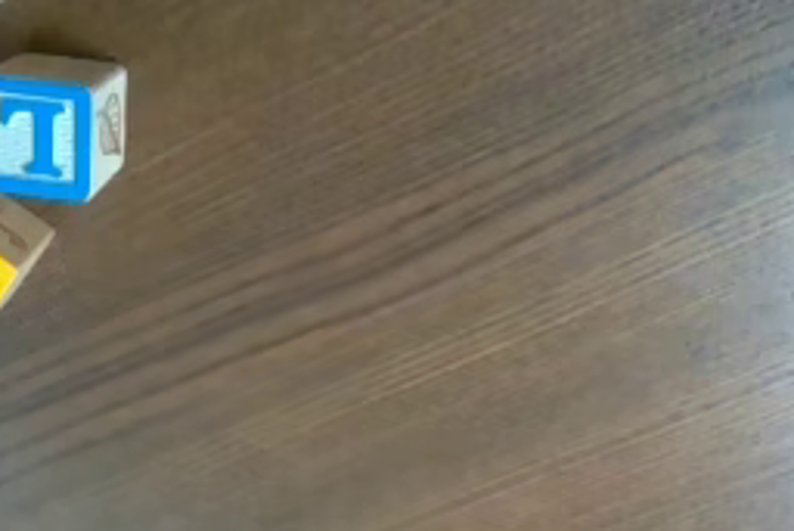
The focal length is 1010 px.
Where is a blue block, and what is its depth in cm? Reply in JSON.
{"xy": [35, 116], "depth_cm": 25.2}
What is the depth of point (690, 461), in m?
0.307
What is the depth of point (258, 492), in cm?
32.0
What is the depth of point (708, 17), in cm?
26.4
